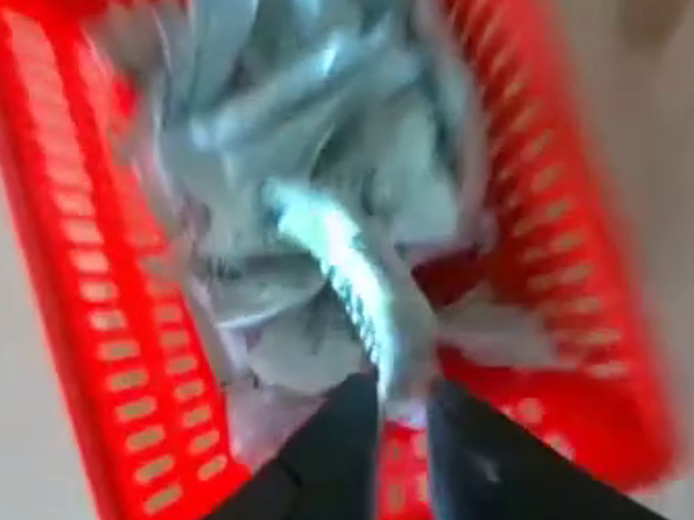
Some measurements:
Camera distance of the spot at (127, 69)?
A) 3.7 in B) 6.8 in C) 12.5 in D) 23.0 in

B

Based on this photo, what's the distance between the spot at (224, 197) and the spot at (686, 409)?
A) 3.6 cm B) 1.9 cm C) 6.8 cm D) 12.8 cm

D

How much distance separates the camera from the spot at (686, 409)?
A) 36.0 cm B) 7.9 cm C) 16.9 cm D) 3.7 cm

C

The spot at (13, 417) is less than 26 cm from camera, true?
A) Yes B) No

A

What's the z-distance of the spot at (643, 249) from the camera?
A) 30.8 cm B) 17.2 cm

B

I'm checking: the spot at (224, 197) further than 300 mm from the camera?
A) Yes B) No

B

